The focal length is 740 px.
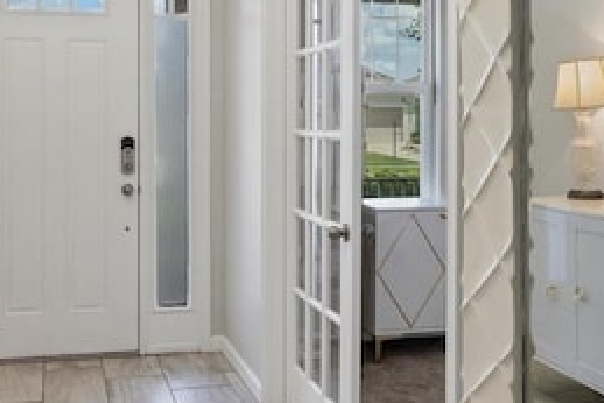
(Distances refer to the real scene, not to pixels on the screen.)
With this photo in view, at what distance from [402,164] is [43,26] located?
2.31 meters

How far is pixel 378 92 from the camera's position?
15.2ft

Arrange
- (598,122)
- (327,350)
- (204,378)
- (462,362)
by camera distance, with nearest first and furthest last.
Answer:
(598,122), (462,362), (327,350), (204,378)

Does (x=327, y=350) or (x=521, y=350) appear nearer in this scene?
(x=521, y=350)

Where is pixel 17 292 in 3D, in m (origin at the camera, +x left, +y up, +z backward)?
(1.52, -0.49, -3.84)

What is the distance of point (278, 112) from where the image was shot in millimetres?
3294

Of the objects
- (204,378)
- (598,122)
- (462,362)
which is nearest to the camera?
(598,122)

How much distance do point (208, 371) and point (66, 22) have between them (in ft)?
6.48

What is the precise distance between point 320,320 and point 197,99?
5.05 ft

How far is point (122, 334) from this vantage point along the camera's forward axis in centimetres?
404

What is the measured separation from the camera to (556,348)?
153 cm

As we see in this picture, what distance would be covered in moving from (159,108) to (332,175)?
153 cm

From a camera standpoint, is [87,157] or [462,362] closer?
[462,362]

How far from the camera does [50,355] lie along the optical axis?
393cm

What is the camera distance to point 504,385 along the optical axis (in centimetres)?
163

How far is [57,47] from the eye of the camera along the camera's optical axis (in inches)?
148

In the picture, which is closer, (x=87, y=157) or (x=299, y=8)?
(x=299, y=8)

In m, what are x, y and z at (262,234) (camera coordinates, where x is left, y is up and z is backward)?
(0.19, -0.14, -3.38)

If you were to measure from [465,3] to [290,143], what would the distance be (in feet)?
5.46

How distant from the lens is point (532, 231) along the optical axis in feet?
5.08

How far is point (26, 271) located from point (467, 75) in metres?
2.90

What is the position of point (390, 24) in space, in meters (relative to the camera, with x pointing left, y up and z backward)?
(-0.53, 1.10, -4.60)

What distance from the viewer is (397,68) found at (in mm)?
4657
